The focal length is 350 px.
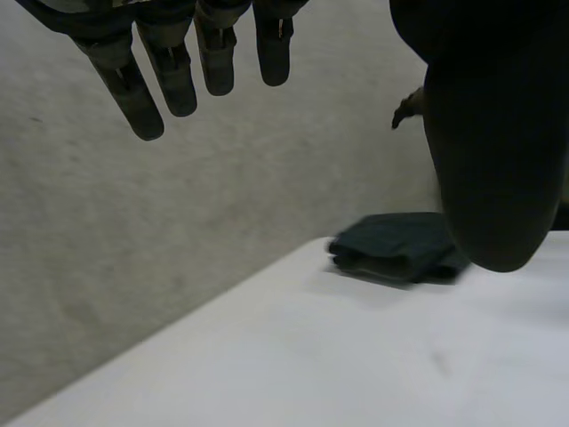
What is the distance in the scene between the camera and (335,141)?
1118 mm

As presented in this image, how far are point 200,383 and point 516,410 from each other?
36.3 centimetres

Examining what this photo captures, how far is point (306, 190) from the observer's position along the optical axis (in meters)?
1.010

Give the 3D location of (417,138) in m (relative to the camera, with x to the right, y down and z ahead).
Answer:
(0.587, -0.348, 1.548)

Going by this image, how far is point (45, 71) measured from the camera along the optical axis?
1.870ft

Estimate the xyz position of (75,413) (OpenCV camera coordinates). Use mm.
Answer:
(-296, 277, 486)

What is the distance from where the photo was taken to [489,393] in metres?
0.327

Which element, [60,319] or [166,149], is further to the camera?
[166,149]

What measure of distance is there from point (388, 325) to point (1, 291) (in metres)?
0.568

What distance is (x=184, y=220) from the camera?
0.734 m

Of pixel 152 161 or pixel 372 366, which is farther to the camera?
pixel 152 161

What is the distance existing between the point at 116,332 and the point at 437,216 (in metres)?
0.627

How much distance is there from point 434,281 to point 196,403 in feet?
1.296

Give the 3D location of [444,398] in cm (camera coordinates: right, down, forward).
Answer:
(15.5, 17.7, 33.6)

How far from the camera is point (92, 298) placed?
60.4 cm

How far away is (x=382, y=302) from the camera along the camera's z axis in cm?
54.6

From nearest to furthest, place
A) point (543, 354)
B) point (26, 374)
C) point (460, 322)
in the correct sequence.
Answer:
point (543, 354) < point (460, 322) < point (26, 374)

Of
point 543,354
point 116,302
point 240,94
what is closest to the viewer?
point 543,354

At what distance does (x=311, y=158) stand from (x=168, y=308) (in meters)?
0.578

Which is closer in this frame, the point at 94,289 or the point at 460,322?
the point at 460,322

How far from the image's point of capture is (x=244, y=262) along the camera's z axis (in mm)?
839

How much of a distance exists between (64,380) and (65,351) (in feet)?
0.150

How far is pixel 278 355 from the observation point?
19.00 inches
